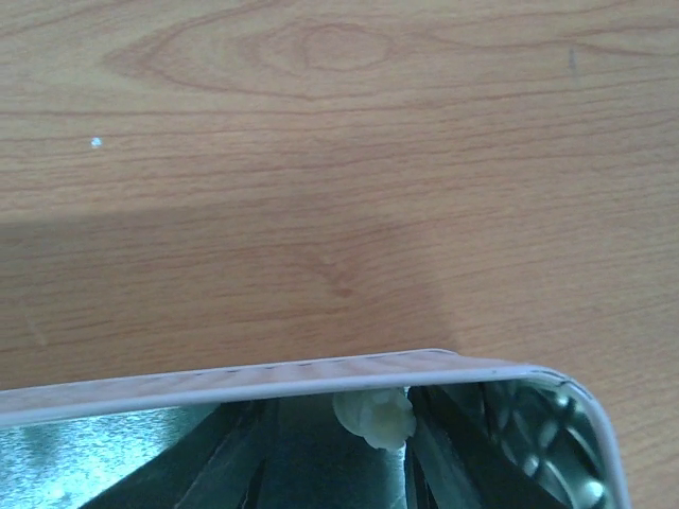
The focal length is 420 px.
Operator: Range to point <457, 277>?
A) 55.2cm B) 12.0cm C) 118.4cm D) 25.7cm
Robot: B
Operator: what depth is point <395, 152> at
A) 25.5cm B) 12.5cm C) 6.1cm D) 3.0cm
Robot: B
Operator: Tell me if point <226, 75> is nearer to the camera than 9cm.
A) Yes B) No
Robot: B
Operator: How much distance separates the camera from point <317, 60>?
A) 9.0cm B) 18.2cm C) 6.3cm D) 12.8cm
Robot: D
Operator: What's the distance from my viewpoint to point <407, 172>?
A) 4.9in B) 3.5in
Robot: A
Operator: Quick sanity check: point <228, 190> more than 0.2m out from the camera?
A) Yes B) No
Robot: B
